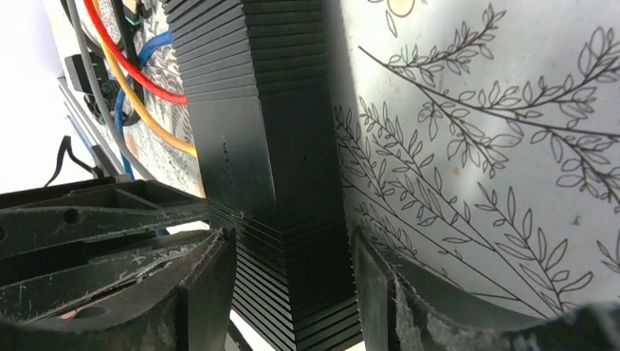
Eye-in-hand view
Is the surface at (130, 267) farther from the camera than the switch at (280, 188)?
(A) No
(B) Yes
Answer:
B
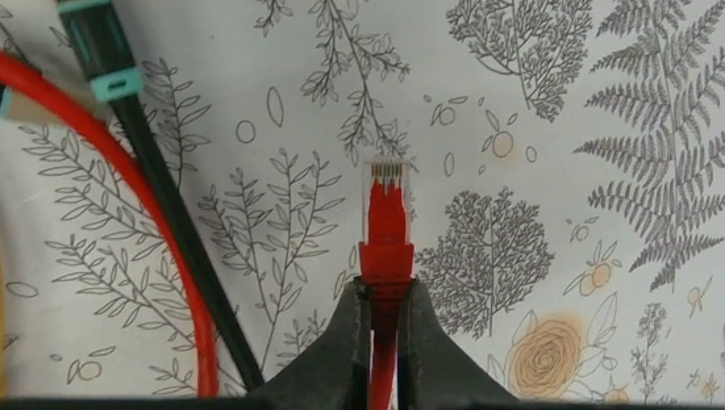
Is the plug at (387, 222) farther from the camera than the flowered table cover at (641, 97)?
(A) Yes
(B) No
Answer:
B
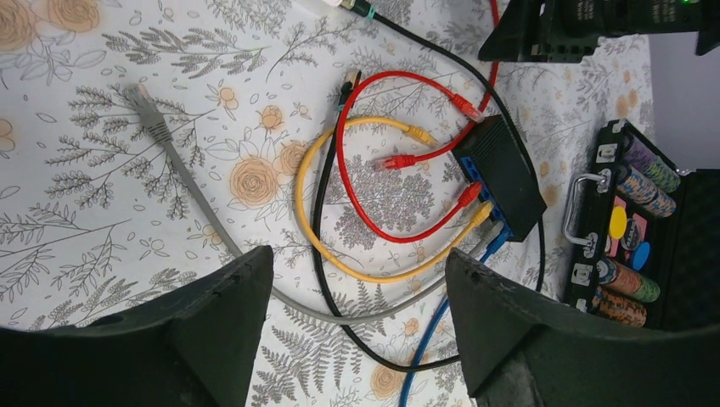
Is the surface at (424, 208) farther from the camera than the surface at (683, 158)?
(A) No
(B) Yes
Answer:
A
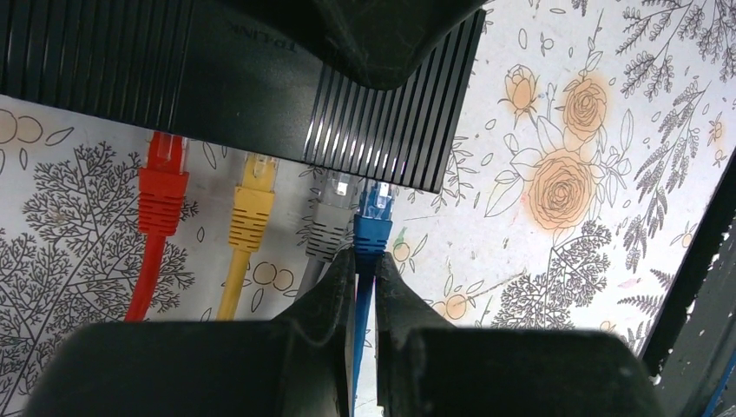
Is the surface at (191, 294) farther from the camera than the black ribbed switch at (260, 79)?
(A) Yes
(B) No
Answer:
A
